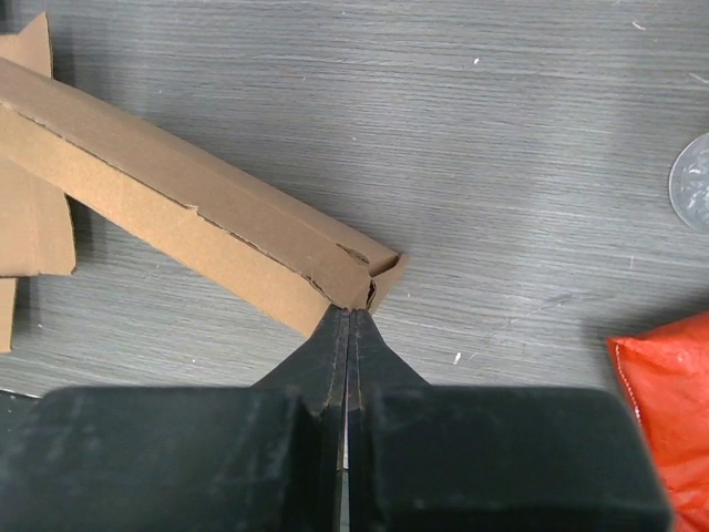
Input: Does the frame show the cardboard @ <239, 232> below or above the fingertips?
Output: Above.
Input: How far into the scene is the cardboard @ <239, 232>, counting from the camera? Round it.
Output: 16 cm.
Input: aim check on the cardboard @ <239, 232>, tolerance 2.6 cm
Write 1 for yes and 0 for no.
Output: 0
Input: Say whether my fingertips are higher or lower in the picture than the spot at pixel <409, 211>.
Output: Lower.
